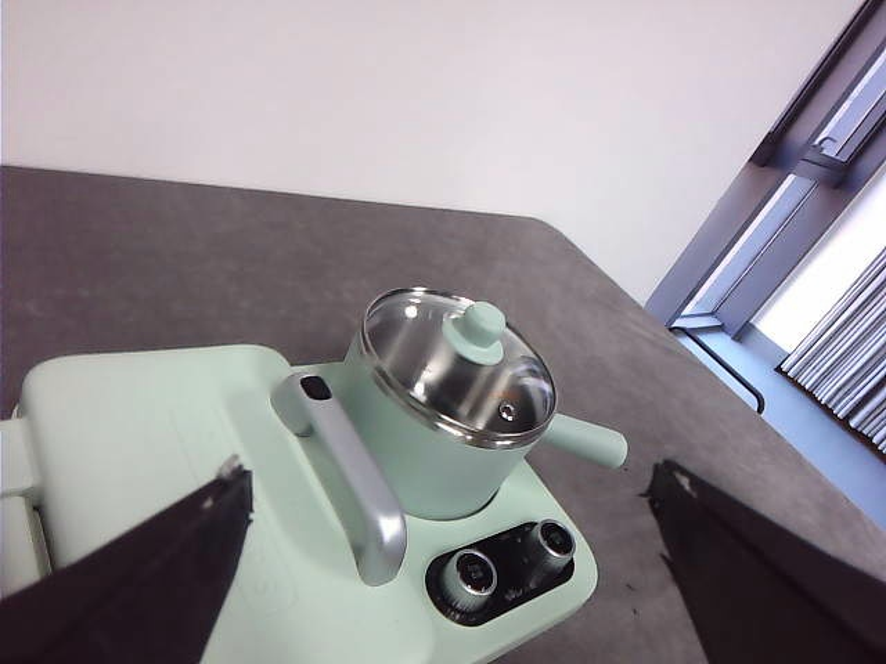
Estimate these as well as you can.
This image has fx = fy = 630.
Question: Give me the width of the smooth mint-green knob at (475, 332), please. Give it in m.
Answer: 0.042 m.

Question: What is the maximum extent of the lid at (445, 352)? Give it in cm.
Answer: 15.5 cm.

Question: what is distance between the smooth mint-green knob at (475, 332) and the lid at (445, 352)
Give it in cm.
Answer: 2.5 cm.

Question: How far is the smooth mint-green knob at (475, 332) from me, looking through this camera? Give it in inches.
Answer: 17.2 in.

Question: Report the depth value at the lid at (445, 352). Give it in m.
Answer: 0.437 m.

